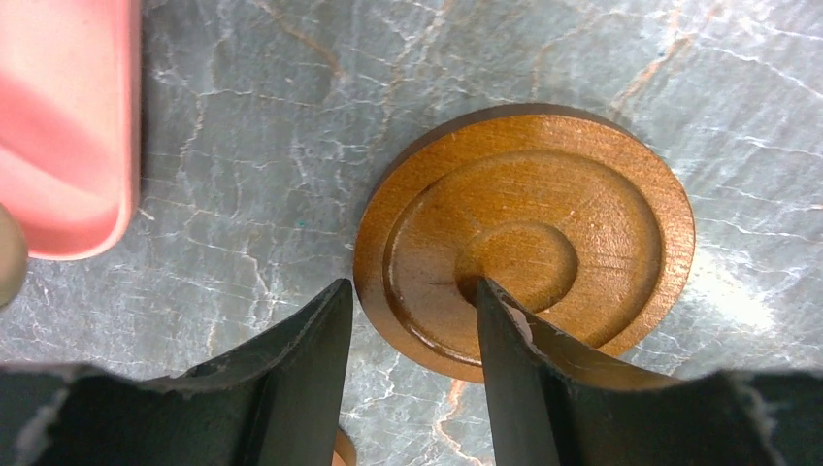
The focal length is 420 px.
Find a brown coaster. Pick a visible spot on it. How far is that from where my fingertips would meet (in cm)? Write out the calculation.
Where the fingertips would meet: pixel (412, 286), depth ≈ 14.9 cm
Brown coaster: pixel (527, 199), depth ≈ 12.6 cm
Forward = object depth - fingertip depth = 12.6 - 14.9 = -2.3 cm
Right of the fingertips ≈ 3.5 cm
Down from the fingertips ≈ -2.9 cm
Straight-line distance = √(forward² + right² + down²) = √((-2.3)² + 3.5² + (-2.9)²) = 5.1 cm
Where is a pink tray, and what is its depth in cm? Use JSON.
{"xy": [70, 39], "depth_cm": 11.3}
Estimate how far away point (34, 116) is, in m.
0.125
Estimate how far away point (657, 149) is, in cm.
12.4
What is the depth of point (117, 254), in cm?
15.7
